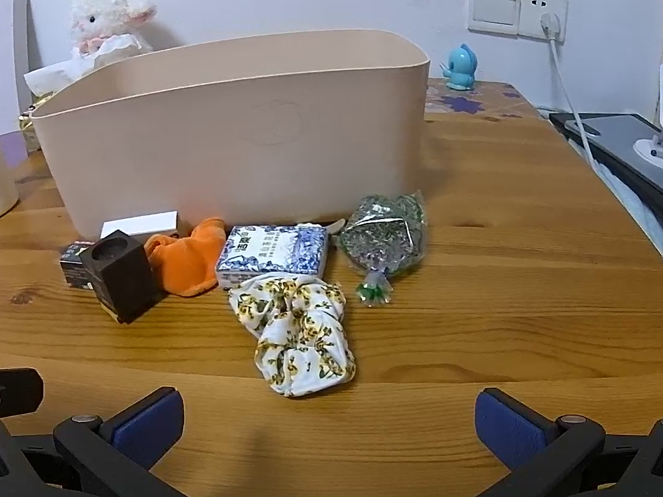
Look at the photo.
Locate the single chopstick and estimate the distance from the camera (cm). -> I don't see a single chopstick.
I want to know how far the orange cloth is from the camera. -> approx. 28.3 cm
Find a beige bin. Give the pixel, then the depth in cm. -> (241, 132), 27.7 cm
